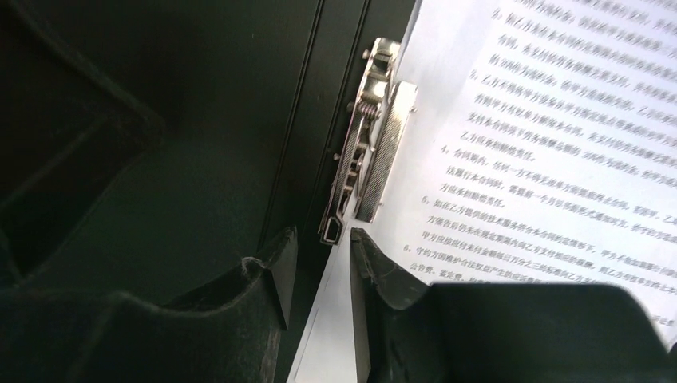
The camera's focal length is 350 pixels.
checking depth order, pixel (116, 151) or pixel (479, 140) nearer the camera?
Pixel (116, 151).
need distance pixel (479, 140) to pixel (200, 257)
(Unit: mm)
153 millimetres.
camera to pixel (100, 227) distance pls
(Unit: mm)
177 millimetres.
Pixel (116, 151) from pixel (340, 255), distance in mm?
111 millimetres.
